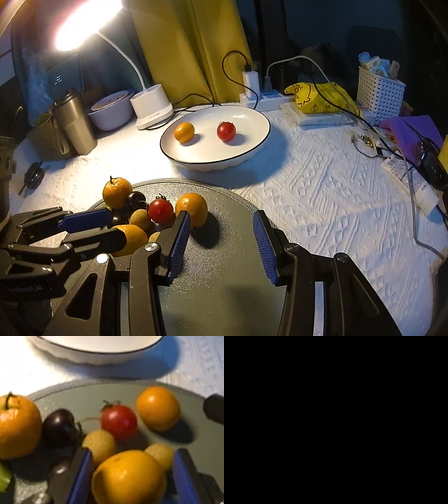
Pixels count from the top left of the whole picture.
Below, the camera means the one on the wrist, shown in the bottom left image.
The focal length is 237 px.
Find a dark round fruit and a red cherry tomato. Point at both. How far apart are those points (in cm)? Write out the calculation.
Dark round fruit: at (59, 426), depth ≈ 15.2 cm
Red cherry tomato: at (117, 420), depth ≈ 16.6 cm
Difference in the image plane ≈ 3.9 cm
Depth difference = 16.6 - 15.2 = 1.4 cm
Total distance = √(difference in the image plane² + depth difference²) = √(3.9² + 1.4²) = 4.1 cm
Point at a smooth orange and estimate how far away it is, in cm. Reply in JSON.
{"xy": [129, 483], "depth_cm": 11.9}
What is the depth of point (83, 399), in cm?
20.3
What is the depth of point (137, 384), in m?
0.233
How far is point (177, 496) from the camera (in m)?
0.161
